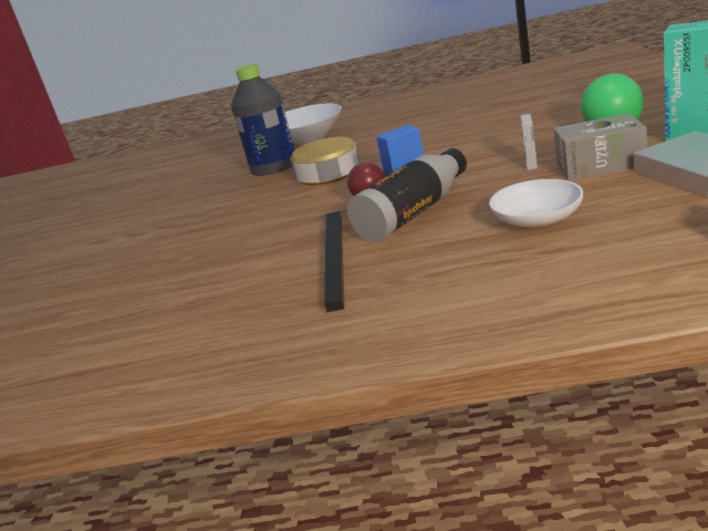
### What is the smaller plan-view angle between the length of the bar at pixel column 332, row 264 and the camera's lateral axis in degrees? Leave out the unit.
88

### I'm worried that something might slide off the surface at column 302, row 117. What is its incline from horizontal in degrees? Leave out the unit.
48

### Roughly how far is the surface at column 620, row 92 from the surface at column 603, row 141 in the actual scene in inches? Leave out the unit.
4

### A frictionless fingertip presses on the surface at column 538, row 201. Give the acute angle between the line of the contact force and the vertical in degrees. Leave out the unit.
30

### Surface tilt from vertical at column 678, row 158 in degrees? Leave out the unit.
90

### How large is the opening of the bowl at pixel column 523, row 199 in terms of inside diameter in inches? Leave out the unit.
3

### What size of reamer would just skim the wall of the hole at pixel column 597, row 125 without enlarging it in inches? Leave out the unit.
1

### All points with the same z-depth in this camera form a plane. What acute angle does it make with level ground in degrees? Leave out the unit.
64

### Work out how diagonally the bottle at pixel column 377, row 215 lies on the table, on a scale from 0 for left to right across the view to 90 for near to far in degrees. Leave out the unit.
48

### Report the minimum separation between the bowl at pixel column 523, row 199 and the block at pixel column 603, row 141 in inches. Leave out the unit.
2

